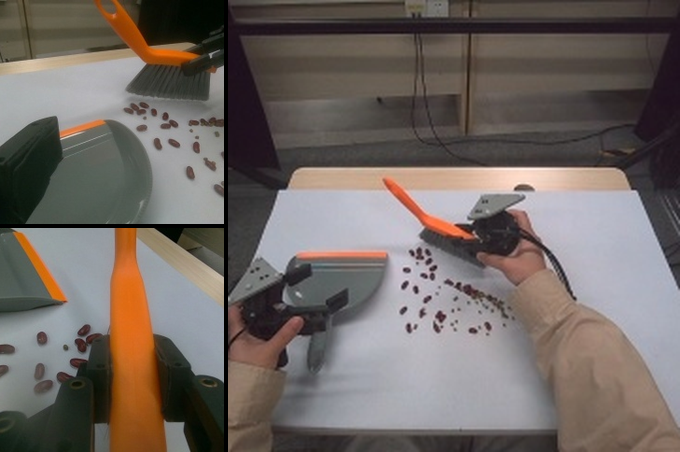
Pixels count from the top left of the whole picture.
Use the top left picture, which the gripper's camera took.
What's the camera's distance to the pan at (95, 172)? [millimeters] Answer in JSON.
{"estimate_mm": 211}
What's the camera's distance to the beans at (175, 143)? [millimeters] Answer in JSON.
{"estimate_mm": 253}
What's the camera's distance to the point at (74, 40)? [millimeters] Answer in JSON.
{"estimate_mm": 1544}
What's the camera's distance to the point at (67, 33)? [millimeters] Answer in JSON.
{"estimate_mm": 1491}
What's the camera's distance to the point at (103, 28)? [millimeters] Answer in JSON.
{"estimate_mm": 1590}
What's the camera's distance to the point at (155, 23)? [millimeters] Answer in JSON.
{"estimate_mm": 1456}
